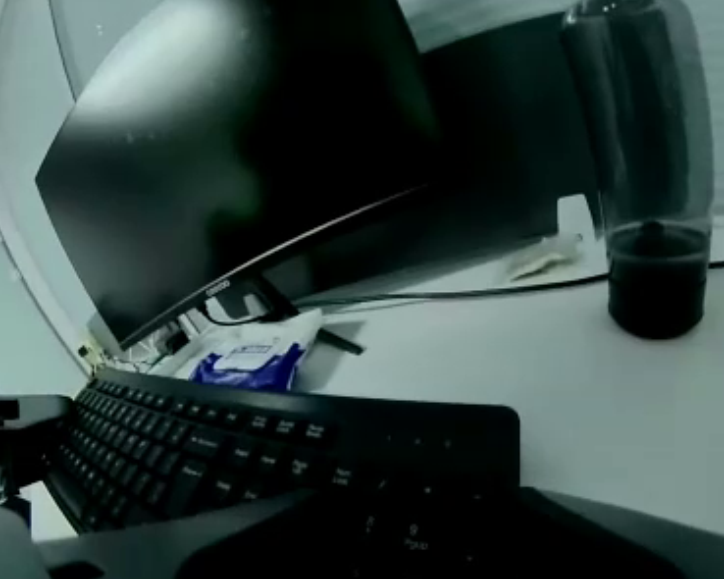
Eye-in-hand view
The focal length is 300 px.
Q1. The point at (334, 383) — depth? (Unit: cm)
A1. Close to 26.5 centimetres.

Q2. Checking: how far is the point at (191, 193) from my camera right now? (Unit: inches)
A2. It's about 13.2 inches away.

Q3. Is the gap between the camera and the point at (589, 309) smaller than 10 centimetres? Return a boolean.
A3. False

